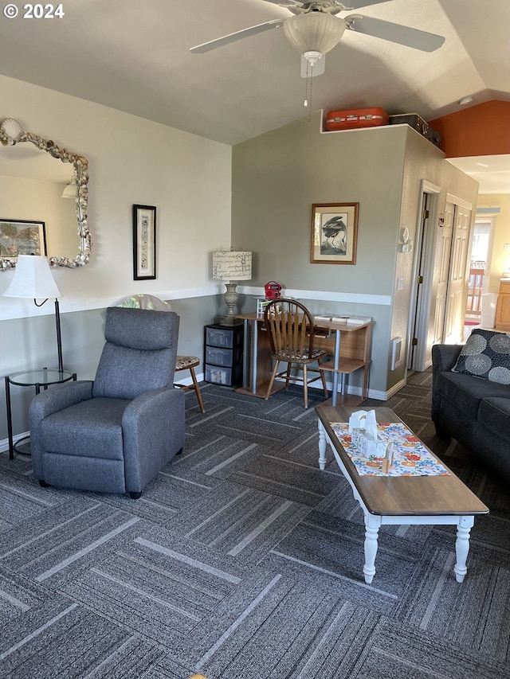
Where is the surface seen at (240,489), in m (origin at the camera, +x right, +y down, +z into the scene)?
(-0.08, 0.86, 2.84)

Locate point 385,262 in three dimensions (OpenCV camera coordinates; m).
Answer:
(1.13, -0.67, 4.32)

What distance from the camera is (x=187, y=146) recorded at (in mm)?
4438

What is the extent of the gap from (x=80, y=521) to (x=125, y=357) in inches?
42.2

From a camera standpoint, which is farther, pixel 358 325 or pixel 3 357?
pixel 358 325

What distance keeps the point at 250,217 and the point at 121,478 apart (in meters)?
3.12

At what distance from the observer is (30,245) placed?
3.18m

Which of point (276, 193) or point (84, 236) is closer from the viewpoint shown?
point (84, 236)

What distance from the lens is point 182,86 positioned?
360 centimetres

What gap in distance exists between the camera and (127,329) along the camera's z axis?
10.5ft

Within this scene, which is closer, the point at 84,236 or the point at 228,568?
the point at 228,568

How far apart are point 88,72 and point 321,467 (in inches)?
113

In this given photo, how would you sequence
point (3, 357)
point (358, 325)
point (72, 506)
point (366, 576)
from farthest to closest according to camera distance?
point (358, 325) → point (3, 357) → point (72, 506) → point (366, 576)

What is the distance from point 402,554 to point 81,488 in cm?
169

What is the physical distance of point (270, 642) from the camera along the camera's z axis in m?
1.75

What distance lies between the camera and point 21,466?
306 centimetres

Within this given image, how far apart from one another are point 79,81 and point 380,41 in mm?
2005

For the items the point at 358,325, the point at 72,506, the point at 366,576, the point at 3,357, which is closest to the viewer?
the point at 366,576

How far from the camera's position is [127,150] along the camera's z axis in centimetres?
384

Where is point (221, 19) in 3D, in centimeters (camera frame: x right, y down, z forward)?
(-19, -183, 283)

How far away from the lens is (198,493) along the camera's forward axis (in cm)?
278

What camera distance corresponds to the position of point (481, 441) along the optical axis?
2.92m

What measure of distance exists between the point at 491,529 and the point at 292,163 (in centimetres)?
350
